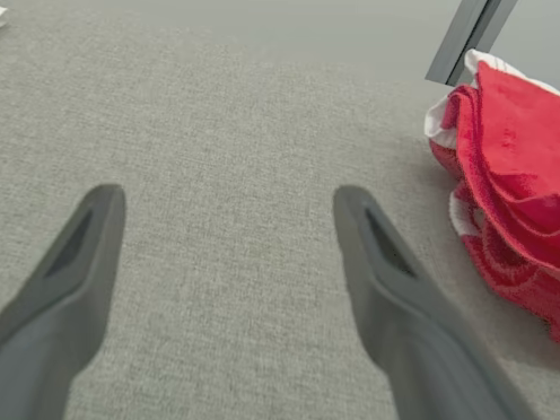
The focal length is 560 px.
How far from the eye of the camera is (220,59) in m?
0.363

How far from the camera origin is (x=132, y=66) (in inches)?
12.66

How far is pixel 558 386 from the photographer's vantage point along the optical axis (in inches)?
8.55

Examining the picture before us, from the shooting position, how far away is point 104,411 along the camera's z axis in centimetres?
16.8

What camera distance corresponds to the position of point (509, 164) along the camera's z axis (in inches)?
9.31

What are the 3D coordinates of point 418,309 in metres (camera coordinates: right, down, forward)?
(0.018, 0.013, 0.077)

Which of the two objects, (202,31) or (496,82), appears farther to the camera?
(202,31)

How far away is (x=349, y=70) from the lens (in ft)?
1.335

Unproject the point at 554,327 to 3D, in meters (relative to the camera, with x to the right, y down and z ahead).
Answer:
(0.108, 0.046, 0.227)

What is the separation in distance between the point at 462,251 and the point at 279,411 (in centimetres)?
12.3

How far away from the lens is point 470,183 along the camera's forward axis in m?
0.225

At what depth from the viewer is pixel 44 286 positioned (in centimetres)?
7.8

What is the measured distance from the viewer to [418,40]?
2.308 feet

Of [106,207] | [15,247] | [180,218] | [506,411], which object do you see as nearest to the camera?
[506,411]

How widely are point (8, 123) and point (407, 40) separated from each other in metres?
0.567

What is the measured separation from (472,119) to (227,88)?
147 mm

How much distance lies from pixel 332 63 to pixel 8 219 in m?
0.274

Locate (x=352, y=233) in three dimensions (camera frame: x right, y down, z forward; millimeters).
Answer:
(12, 4, 94)

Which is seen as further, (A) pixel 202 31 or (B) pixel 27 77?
(A) pixel 202 31

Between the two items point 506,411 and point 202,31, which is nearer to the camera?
point 506,411

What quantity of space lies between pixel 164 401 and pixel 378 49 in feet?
2.041

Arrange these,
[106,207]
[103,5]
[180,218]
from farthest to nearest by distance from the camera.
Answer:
[103,5], [180,218], [106,207]

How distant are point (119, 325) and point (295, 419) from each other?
65 millimetres
